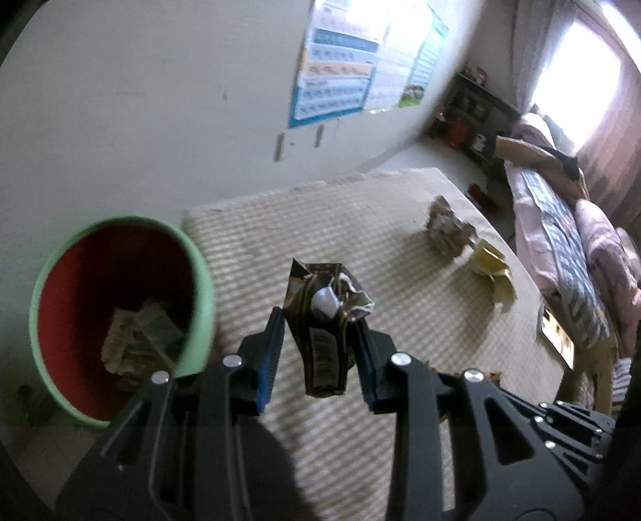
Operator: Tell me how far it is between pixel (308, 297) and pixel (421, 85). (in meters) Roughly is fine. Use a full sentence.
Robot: Measured in 3D, the distance from pixel (308, 297) to pixel (421, 85) is 1.56 meters.
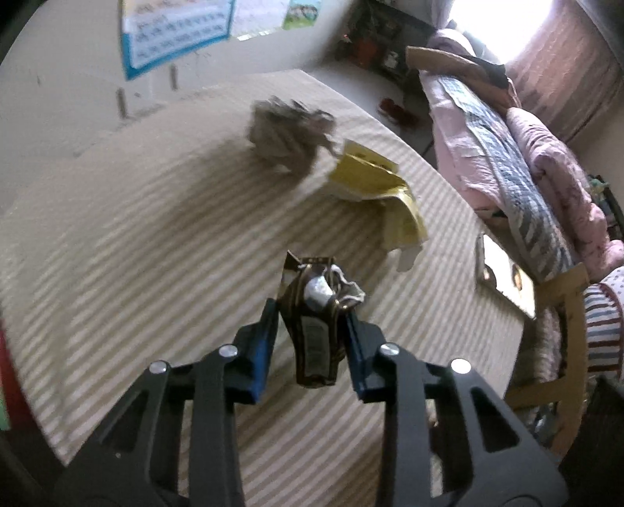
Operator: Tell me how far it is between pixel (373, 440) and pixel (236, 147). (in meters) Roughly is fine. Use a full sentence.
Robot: Measured in 3D, the distance from pixel (373, 440) to pixel (236, 147) is 0.28 meters.
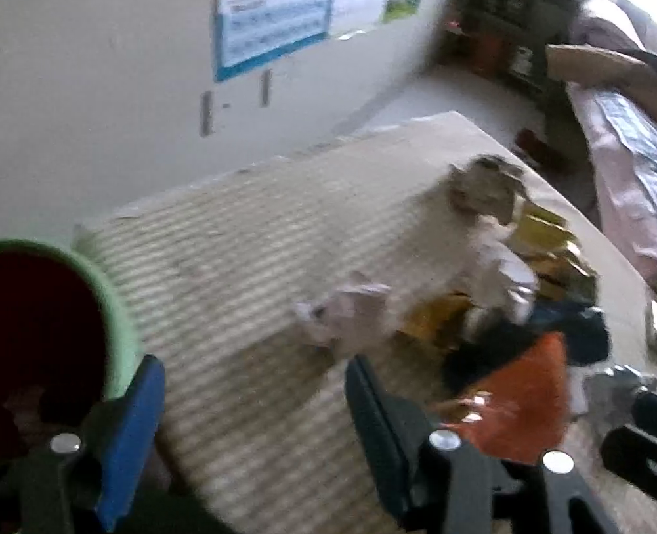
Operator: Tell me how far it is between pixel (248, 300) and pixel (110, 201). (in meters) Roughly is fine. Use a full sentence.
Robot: Measured in 3D, the distance from pixel (248, 300) to pixel (110, 201) is 0.39 meters.
